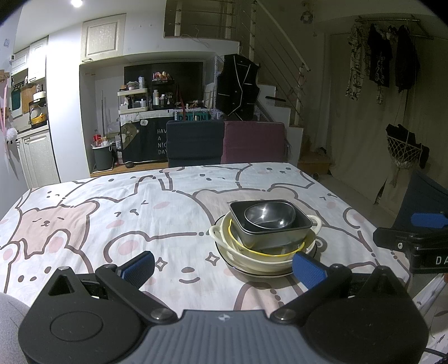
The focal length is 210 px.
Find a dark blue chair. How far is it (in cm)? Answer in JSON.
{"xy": [195, 143], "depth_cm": 137.0}
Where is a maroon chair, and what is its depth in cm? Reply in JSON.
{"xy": [253, 141], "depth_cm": 217.9}
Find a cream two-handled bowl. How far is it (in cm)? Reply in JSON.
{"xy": [224, 241], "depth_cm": 36.3}
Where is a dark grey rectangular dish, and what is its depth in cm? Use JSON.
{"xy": [269, 232], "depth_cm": 33.0}
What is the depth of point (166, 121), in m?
2.10
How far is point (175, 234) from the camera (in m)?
0.47
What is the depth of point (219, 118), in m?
2.14
